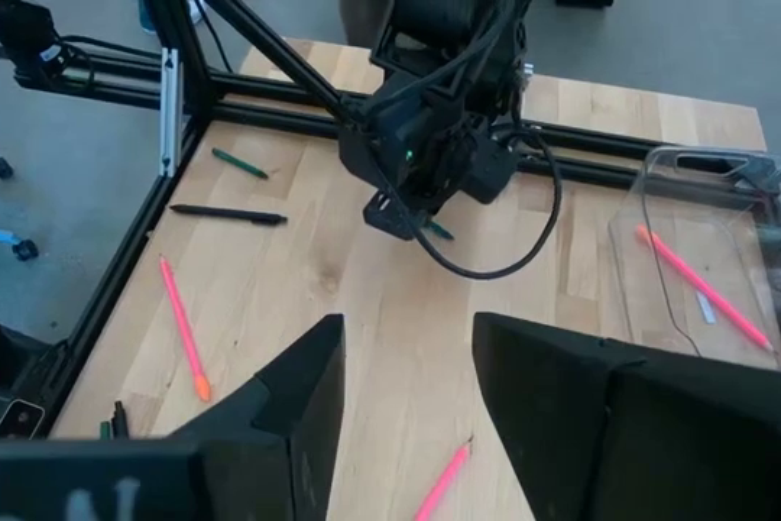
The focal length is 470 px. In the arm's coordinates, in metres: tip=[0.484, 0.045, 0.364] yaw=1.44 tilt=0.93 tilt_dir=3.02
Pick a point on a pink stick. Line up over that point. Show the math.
Pink stick: at (460, 458)
Going straight down, the gripper lands at: (385, 498)
Error right in the picture ≈ 0.071 m
Error up in the picture ≈ 0.035 m
Picture right, in the arm's axes = (cos(yaw), sin(yaw)) = (cos(1.44), sin(1.44)) = (0.130, 0.991)
Picture up, in the arm's axes = (-sin(yaw), cos(yaw)) = (-0.991, 0.130)
Move = error right × picture right + error up × picture up = 0.071 × (0.130, 0.991) + 0.035 × (-0.991, 0.130) = (-0.025, 0.075) m
Goal = tip + move = (0.484, 0.045) + (-0.025, 0.075) = (0.459, 0.120) m
Distance to move = √((-0.025)² + 0.075²) = 0.079 m
Lined up to begin with (within 0.02 m)? 0.079 ≥ 0.02, so no
